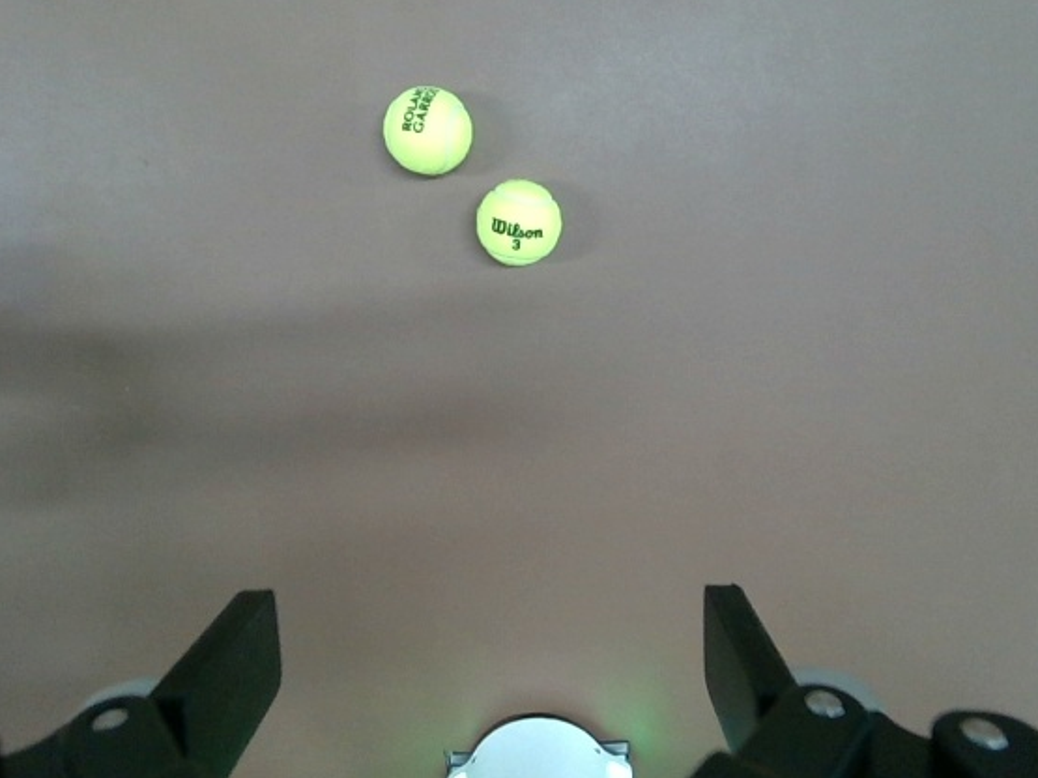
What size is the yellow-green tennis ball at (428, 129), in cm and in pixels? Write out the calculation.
Physical size ~ 6.5 cm
Edges: (428, 86), (428, 174)
Apparent size = 174 - 86 = 88 px
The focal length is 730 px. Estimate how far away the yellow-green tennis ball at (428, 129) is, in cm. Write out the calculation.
Distance = focal length * physical size / apparent size = 730 * 6.5 / 88 = 53.9 cm
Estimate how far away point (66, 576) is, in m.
0.689
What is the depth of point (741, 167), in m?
0.606
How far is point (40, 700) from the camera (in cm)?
71.8
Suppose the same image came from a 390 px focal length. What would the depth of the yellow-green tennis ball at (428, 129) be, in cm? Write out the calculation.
Distance = focal length * physical size / apparent size = 390 * 6.5 / 88 = 28.8 cm
